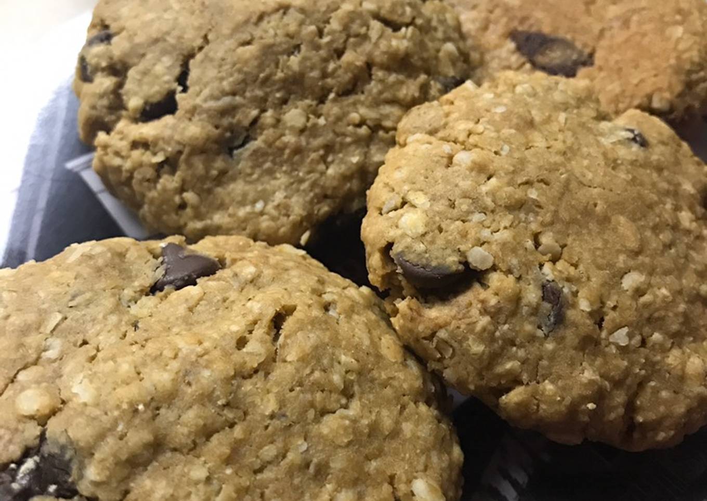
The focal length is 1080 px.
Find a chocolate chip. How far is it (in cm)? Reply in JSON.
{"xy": [551, 53], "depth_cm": 18.0}
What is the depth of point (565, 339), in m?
0.149
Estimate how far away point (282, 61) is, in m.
0.166
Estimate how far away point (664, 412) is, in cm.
15.4
